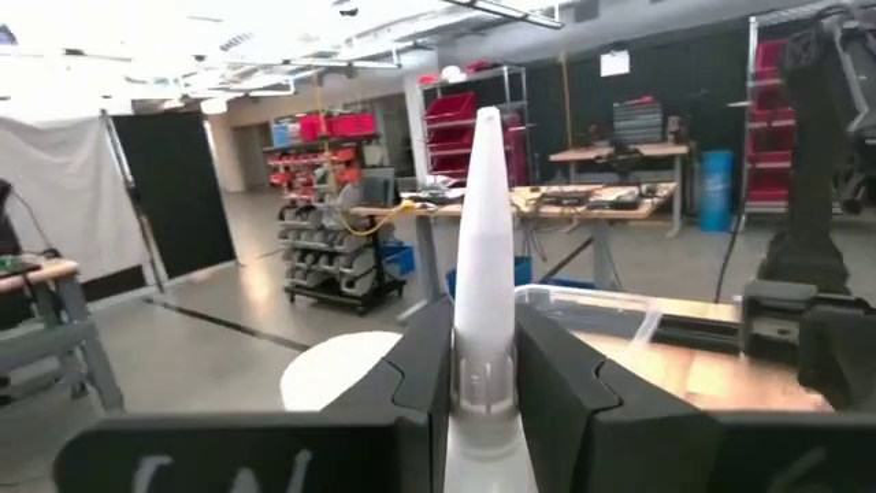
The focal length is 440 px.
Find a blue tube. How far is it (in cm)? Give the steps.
Position in the image: (716, 158)
Endpoints: (714, 231), (717, 151)
Size in the image = sqrt((717 - 714)^2 + (231 - 151)^2) = 80 px
Actual size: about 69.7 cm
Distance = focal length * actual size / size in the image = 440 * 69.7 / 80 = 383.4 cm
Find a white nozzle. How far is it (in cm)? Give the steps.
Position in the image: (485, 266)
Endpoints: (459, 260), (512, 260)
Size in the image = 512 - 459 = 53 px
Actual size: about 1.1 cm
Distance = focal length * actual size / size in the image = 440 * 1.1 / 53 = 9.1 cm
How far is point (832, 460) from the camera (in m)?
0.036
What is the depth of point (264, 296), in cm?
382.0
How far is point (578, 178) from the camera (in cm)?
442.3
